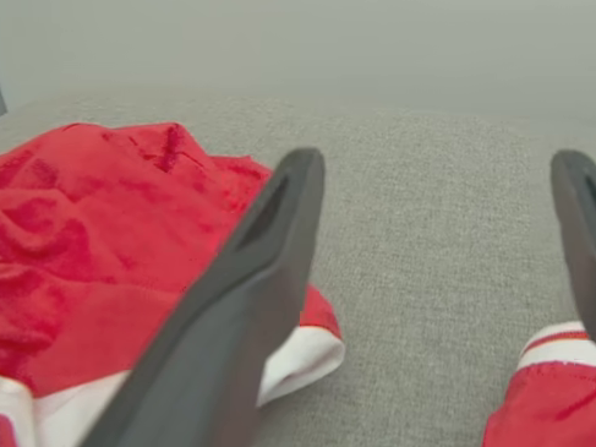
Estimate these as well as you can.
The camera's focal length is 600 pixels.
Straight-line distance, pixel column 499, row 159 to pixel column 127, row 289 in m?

0.221 metres

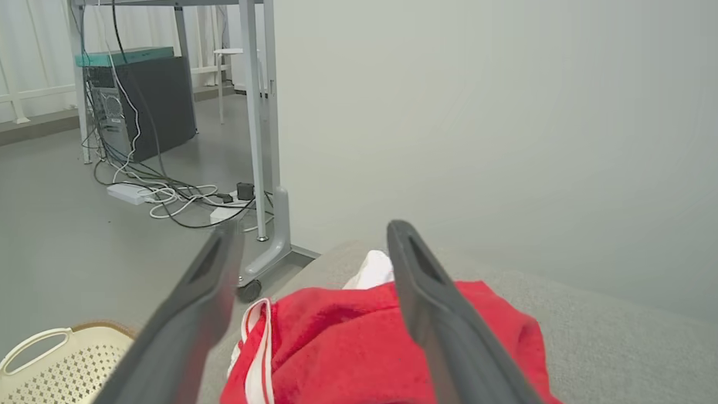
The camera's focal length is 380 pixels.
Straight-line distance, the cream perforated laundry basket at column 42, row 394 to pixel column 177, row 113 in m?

1.648 metres

